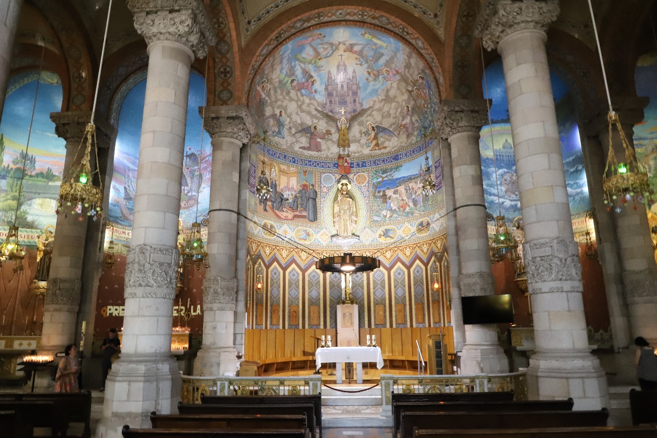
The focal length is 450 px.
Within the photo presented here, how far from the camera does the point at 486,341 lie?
12711 mm

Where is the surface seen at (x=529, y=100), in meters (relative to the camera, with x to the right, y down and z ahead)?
(3.98, -2.35, 8.97)

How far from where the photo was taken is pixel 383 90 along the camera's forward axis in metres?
20.5

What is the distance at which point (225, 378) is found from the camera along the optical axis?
31.0 feet

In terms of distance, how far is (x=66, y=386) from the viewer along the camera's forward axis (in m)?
9.35

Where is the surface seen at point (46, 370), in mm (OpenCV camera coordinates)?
(-7841, 4201, 12586)

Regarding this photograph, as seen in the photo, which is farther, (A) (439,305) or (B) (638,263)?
(A) (439,305)

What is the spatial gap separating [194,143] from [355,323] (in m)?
11.5

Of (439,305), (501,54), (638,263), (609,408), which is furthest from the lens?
(439,305)

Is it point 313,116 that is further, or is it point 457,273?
point 313,116

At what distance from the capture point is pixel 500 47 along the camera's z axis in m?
9.84

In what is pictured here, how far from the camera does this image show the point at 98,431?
7.57 metres

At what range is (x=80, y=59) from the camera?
15.3 m

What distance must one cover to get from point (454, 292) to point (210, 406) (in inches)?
396

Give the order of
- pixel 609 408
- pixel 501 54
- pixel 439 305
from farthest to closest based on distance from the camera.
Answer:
1. pixel 439 305
2. pixel 501 54
3. pixel 609 408

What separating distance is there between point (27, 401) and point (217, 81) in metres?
11.3

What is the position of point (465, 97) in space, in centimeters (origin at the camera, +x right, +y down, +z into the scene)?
(458, -405, 1511)

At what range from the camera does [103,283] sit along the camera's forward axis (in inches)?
723

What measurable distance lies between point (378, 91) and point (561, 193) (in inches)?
532

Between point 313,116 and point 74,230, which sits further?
point 313,116

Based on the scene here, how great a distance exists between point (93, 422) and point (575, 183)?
18829 mm

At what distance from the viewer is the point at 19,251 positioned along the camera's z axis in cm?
1295

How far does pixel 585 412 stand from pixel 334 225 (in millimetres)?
15874
